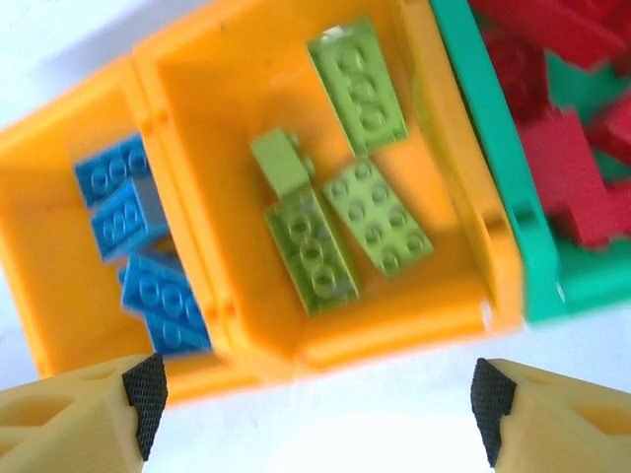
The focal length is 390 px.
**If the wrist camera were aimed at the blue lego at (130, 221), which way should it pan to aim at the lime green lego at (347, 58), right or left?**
right

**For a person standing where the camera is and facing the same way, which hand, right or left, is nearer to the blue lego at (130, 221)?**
left

